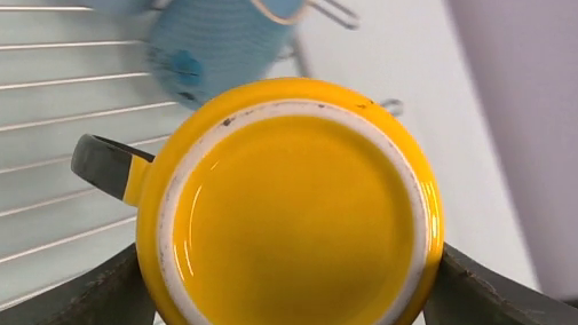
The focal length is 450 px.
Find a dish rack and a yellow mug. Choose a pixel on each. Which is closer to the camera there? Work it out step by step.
Dish rack: at (32, 70), depth: about 30.6 cm
Yellow mug: at (289, 238), depth: about 11.8 cm
Compare the depths: 11.8 < 30.6
Closer: yellow mug
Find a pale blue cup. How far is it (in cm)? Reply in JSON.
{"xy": [226, 29], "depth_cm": 26.0}
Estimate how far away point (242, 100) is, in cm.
11.3
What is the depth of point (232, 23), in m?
0.256
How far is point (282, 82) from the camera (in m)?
0.115
